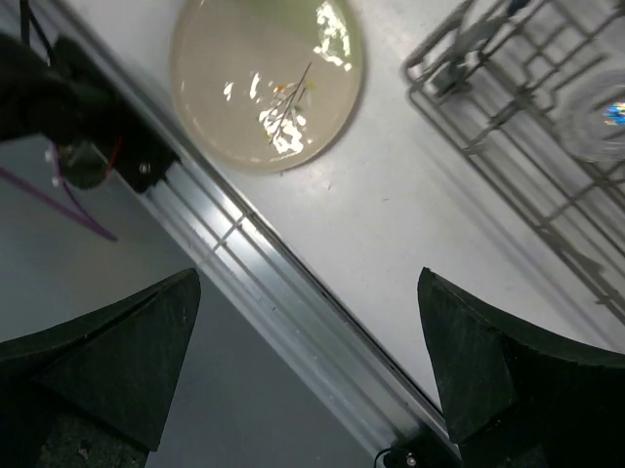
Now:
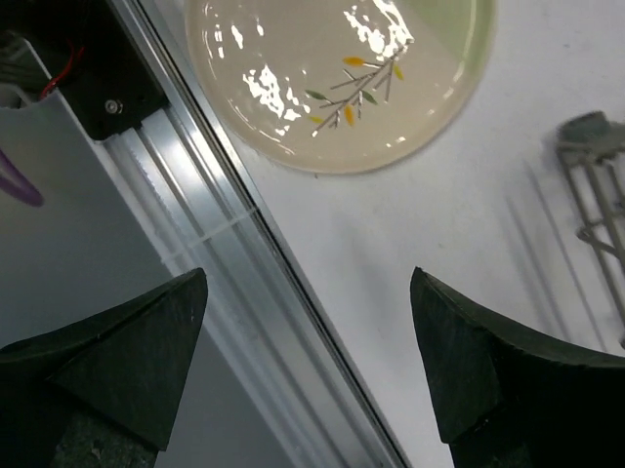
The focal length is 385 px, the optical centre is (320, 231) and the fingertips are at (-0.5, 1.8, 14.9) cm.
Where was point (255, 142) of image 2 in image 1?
[234, 164]
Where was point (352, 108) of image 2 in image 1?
[288, 119]
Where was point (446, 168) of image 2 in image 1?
[368, 138]
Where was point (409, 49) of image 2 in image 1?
[312, 67]
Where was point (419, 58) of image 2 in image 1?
[321, 71]
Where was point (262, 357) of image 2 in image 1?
[283, 323]
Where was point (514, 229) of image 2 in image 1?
[436, 168]
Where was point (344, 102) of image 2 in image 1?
[282, 118]
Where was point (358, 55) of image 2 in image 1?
[282, 84]
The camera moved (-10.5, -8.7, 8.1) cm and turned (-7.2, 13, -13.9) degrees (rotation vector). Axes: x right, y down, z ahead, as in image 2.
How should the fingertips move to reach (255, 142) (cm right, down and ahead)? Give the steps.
Match in image 1: (234, 164)
Lens distortion: small
With the camera's turn undone = (234, 164) rotated by (7.2, -13, 13.9) degrees = (159, 73)
Shift in x = 159 − 255 = -96 px
Pixels from centre = 159 − 320 = -161 px
Depth = (focal length × move right − pixels from centre × move ahead) / shift = (385 × (-10.5) − (-161) × 8.1) / (-96) = (-4042.5 − (-1304.1)) / (-96) = -2738.4 / (-96) = 28.5 cm
Right of the camera = (x − centre x) × depth / focal length = (255 − 320) × 28.5 / 385 = -4.8 cm
Down from the camera = (y − centre y) × depth / focal length = (142 − 231) × 28.5 / 385 = -6.6 cm
From the fingertips = (right, down, depth) − fingertips = (-4.8, -6.6, 28.5) − (-0.5, 1.8, 14.9) = (-4.3, -8.4, 13.6) cm
Would closing now pinch that exact spot? no
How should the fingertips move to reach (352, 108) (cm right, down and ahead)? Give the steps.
Match in image 1: (288, 119)
Lens distortion: small
With the camera's turn undone = (288, 119) rotated by (7.2, -13, 13.9) degrees = (231, 43)
Shift in x = 231 − 352 = -121 px
Pixels from centre = 231 − 320 = -89 px
Depth = (focal length × move right − pixels from centre × move ahead) / shift = (385 × (-10.5) − (-89) × 8.1) / (-121) = (-4042.5 − (-720.9)) / (-121) = -3321.6 / (-121) = 27.5 cm
Right of the camera = (x − centre x) × depth / focal length = (352 − 320) × 27.5 / 385 = 2.3 cm
Down from the camera = (y − centre y) × depth / focal length = (108 − 231) × 27.5 / 385 = -8.8 cm
From the fingertips = (right, down, depth) − fingertips = (2.3, -8.8, 27.5) − (-0.5, 1.8, 14.9) = (2.8, -10.6, 12.6) cm
Would closing now pinch that exact spot? no
